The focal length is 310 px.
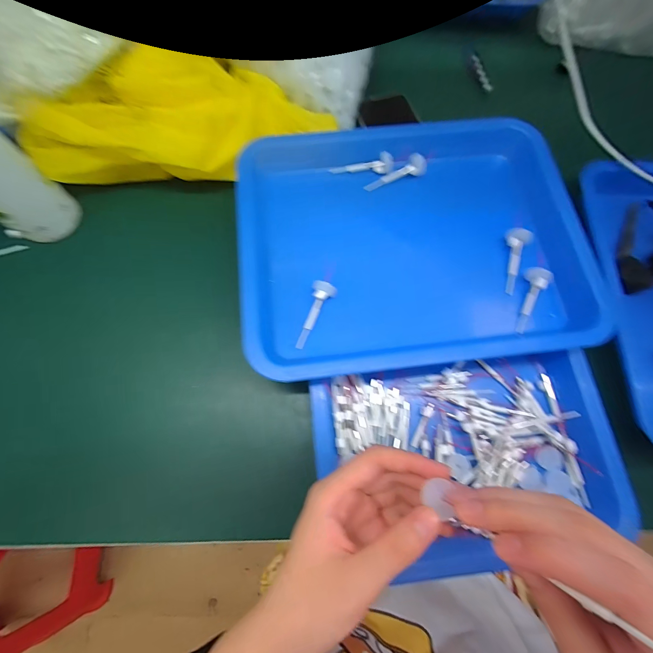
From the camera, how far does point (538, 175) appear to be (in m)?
0.325

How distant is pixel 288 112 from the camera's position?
1.190 feet

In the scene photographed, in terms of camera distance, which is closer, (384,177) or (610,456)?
(610,456)

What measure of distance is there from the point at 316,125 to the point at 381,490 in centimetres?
38.2

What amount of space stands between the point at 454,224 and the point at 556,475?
0.267 meters

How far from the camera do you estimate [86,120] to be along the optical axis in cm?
31.7

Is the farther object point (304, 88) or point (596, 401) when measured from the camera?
point (304, 88)

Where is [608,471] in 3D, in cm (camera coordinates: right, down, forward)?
(24.4, 12.5, 27.0)

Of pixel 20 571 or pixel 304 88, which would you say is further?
pixel 20 571

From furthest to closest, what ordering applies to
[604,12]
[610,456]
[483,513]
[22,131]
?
[604,12] > [22,131] > [610,456] > [483,513]

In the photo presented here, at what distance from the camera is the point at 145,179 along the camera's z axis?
1.223 ft

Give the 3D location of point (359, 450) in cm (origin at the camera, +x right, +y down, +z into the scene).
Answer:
(3.1, 11.4, 28.8)

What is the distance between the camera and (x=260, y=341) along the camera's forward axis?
269mm

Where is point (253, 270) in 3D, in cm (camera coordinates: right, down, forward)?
(-6.7, -5.1, 28.6)

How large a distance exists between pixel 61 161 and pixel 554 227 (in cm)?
52.4

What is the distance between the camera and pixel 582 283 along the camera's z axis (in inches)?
11.42

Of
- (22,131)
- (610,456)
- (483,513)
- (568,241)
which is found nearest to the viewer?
(483,513)

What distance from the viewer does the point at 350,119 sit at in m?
0.391

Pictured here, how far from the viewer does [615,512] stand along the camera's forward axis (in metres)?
0.267

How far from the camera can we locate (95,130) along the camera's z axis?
0.318 metres

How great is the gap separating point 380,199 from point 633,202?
0.303 metres

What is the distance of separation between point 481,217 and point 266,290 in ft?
0.795

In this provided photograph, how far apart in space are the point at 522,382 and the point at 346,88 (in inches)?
15.12
